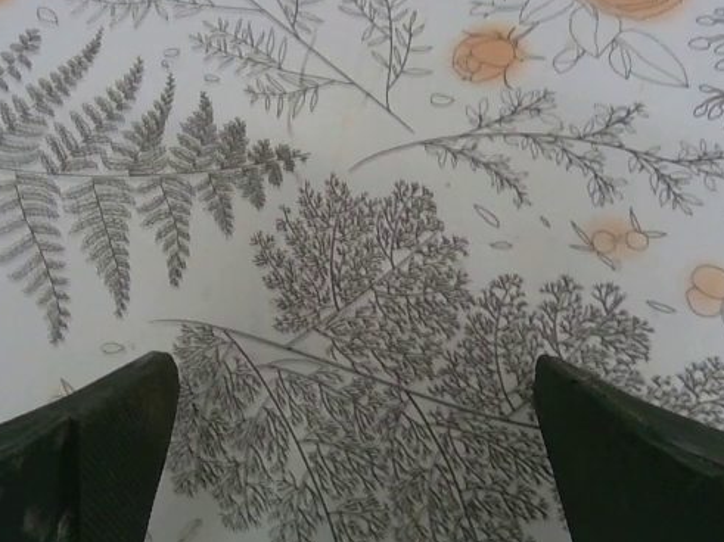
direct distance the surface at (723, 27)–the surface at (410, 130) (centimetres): 10.1
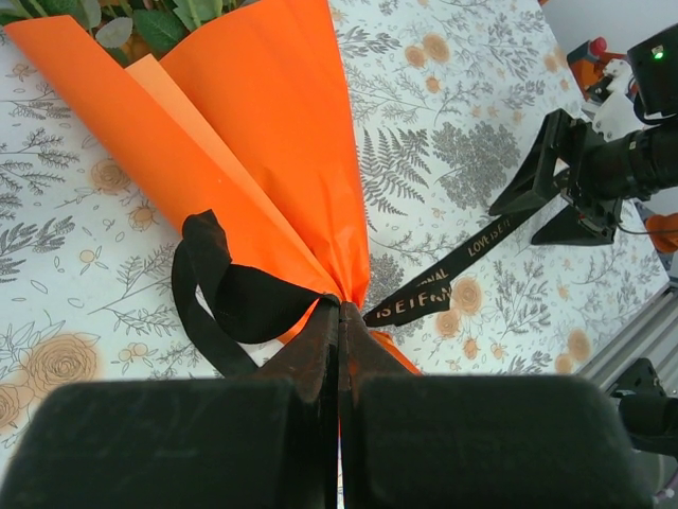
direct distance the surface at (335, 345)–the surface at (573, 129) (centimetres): 43.0
